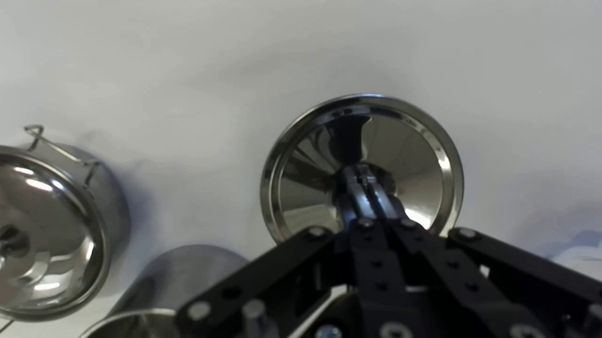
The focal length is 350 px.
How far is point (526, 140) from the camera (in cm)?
19.2
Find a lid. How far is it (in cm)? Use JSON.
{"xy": [414, 157], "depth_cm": 17.9}
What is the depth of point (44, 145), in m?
0.188
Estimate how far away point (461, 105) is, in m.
0.188
